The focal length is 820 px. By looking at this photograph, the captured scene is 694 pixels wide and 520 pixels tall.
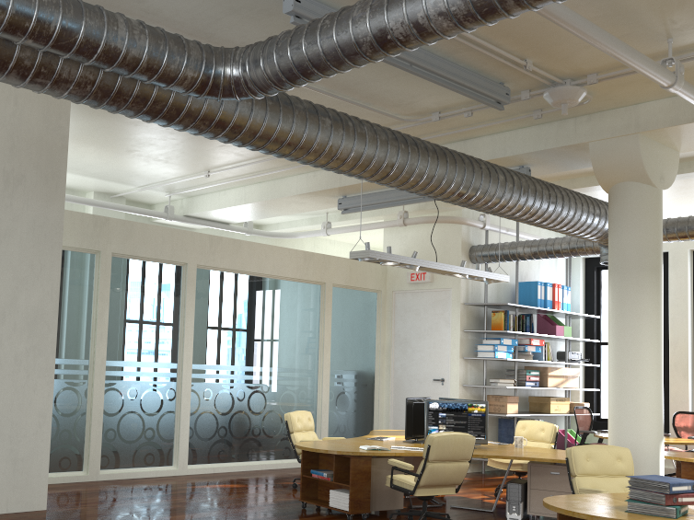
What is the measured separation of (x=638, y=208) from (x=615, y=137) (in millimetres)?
782

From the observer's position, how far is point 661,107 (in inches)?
349

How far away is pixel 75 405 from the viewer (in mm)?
10137

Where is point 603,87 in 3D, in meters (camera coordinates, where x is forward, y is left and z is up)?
(8.53, -2.44, 1.66)

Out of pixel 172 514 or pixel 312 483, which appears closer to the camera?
pixel 172 514

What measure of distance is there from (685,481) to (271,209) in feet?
28.1

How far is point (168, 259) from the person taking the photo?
1136cm

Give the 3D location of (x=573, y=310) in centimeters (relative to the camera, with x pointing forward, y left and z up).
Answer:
(1669, -430, -100)

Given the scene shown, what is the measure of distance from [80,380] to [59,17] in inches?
265

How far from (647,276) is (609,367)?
103cm

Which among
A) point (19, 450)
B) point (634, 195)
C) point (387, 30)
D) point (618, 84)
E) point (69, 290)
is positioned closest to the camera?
point (387, 30)

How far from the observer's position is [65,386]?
10057mm

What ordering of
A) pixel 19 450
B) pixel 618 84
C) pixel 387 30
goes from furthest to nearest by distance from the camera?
1. pixel 618 84
2. pixel 19 450
3. pixel 387 30

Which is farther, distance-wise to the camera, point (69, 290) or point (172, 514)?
point (69, 290)

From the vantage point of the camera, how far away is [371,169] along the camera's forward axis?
740 centimetres

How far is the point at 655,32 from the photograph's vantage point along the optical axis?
722cm

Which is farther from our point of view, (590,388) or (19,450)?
(590,388)

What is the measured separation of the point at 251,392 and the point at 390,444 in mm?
3364

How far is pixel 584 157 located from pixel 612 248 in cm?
123

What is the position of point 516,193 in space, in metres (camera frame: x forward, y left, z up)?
(9.00, -1.74, 0.69)

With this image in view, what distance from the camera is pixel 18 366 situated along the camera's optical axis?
793 cm

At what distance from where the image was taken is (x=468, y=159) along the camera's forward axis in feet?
27.7

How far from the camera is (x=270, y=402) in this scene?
1276cm
